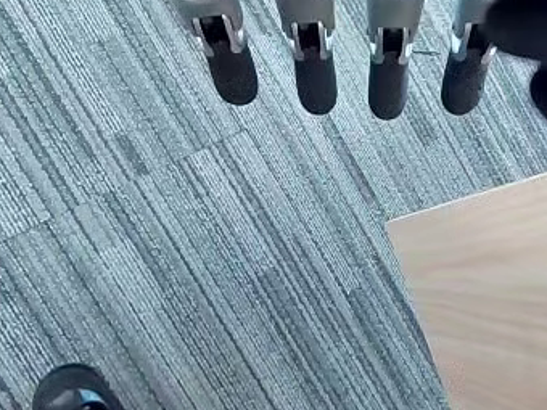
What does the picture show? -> Four grey robot fingers with black tips reach in from the top over a grey striped carpet, with a pale wood-grain surface at the lower right and a dark object at the bottom left.
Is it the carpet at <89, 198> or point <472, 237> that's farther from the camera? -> the carpet at <89, 198>
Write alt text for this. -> Robotic fingers above a striped carpet beside a light wooden surface.
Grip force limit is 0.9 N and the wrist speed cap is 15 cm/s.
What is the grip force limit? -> 0.9 N
